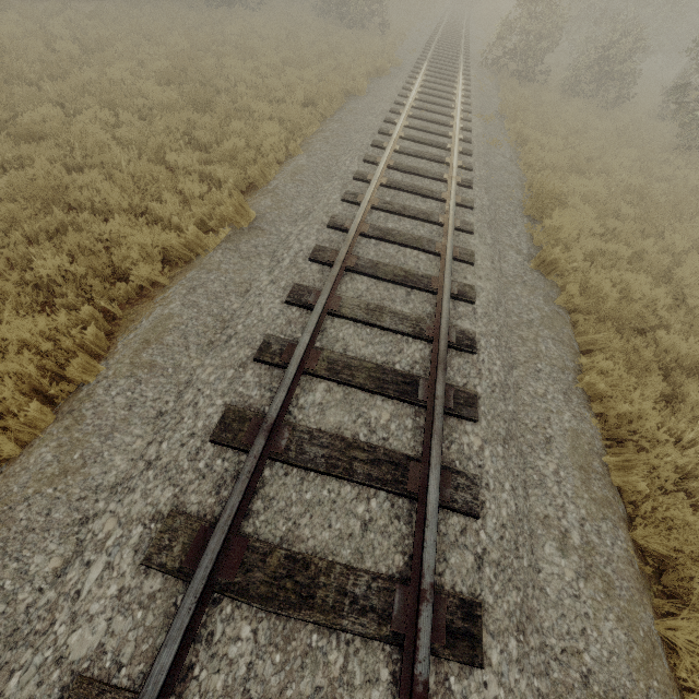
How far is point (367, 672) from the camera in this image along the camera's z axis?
91.7 inches

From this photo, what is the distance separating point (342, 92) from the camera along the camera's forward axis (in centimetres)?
1183

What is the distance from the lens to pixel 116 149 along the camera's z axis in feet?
23.2

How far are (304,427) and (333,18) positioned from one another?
2847cm

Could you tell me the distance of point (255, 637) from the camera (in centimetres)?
236

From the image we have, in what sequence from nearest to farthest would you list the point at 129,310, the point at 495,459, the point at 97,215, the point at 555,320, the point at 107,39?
the point at 495,459 → the point at 129,310 → the point at 555,320 → the point at 97,215 → the point at 107,39

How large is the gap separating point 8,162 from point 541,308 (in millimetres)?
9748

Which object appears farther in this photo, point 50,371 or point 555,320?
point 555,320

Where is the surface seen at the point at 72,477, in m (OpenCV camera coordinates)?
(-2.35, 1.09, 2.96)

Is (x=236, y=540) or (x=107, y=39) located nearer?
(x=236, y=540)

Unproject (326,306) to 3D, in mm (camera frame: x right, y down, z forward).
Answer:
(-298, -548, 4441)

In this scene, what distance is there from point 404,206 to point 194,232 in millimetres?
3704

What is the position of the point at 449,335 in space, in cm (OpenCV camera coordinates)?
(127, -17, 445)

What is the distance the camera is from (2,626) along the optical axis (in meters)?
2.33

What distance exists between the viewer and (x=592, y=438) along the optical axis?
161 inches

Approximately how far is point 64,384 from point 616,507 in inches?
230

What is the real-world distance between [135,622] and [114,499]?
0.95m

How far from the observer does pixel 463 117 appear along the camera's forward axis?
10961 millimetres

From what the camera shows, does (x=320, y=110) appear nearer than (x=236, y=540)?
No

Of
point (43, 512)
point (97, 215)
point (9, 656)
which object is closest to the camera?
point (9, 656)

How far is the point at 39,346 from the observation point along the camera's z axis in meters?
3.81

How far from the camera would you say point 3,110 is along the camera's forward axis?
782 centimetres

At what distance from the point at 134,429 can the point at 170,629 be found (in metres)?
1.77
